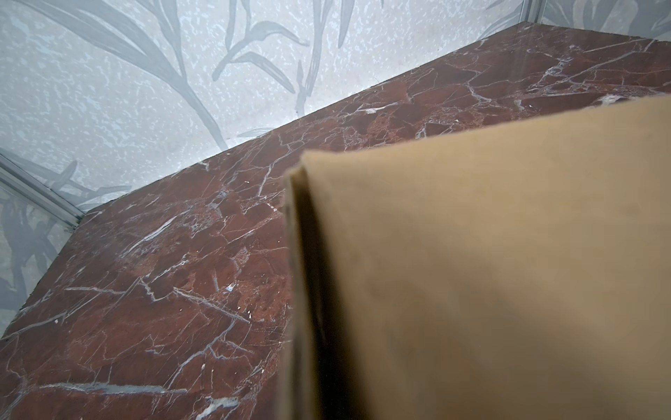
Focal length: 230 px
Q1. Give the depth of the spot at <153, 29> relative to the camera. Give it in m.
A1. 0.427 m

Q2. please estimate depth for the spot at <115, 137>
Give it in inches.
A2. 20.0 in

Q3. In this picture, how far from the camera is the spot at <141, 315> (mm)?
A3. 303 mm

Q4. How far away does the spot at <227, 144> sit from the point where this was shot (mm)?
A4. 578 mm

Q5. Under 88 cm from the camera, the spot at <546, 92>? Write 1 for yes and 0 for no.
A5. 1

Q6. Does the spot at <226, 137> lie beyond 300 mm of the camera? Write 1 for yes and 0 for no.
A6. 1

